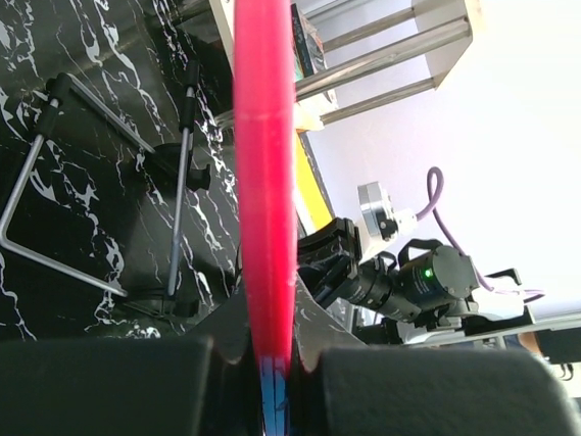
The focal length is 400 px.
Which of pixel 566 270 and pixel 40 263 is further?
pixel 566 270

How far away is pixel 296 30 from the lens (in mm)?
804

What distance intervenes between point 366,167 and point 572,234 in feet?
1.922

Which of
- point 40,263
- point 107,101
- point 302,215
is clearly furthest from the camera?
point 302,215

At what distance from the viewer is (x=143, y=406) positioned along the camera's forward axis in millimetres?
34

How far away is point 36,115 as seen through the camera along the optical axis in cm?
27.0

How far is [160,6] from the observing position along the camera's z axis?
49.0 cm

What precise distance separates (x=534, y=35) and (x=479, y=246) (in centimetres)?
55.8

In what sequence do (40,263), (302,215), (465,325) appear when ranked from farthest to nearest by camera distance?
(302,215) > (465,325) > (40,263)

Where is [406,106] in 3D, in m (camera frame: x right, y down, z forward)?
(0.311, -0.298, 1.069)

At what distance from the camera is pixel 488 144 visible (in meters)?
1.059

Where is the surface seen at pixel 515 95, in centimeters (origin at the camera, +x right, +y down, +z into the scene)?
(56.6, -30.9, 100.7)

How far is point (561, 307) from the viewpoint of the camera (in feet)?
3.840

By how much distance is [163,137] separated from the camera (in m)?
0.418

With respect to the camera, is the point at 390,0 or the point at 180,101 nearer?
the point at 180,101

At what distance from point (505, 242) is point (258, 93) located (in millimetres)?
1253

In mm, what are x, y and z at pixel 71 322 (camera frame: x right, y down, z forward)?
(-143, 68, 255)

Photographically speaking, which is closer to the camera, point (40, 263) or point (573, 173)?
point (40, 263)

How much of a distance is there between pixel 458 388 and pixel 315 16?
1.131 meters

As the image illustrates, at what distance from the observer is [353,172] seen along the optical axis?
1.155m

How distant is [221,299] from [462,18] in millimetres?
418

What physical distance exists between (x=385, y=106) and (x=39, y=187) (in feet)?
3.167

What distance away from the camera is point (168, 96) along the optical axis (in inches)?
17.71
